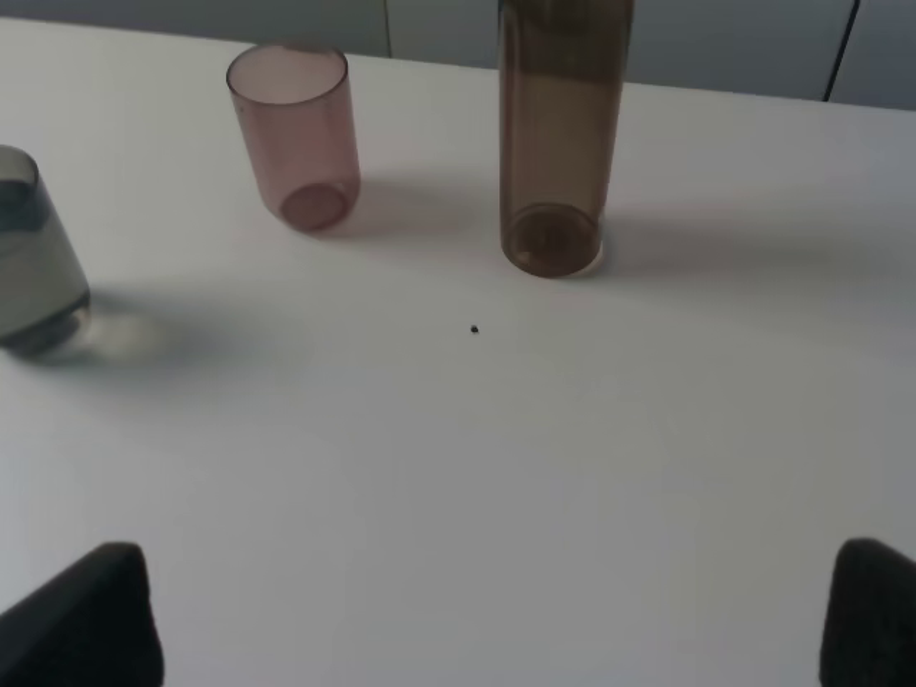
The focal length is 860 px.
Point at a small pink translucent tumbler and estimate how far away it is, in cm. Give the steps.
Position in the image: (295, 136)
Edges: (284, 45), (304, 232)
Apparent size = √((304 − 284)² + (232 − 45)²) = 188 px
Physical size ≈ 10.5 cm
Depth = focal length × physical size / apparent size = 860 × 10.5 / 188 = 48.0 cm
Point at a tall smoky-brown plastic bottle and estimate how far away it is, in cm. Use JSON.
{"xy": [557, 136], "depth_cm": 41.3}
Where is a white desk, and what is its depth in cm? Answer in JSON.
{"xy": [603, 471], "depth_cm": 40.2}
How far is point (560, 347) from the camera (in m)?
0.45
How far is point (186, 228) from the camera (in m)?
0.53
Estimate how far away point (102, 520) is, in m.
0.40
